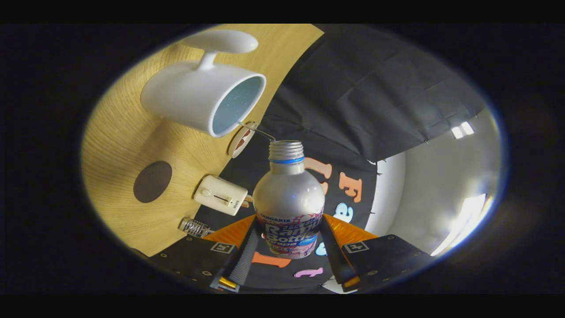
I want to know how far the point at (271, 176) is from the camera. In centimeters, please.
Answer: Approx. 11.4 cm.
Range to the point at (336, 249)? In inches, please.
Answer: Approx. 3.2 in.
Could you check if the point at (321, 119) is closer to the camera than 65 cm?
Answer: No.
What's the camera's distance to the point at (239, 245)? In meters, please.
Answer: Approx. 0.084 m.
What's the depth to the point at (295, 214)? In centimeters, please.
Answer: Approx. 10.4 cm.
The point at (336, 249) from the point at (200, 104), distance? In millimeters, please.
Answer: Approx. 132 mm.
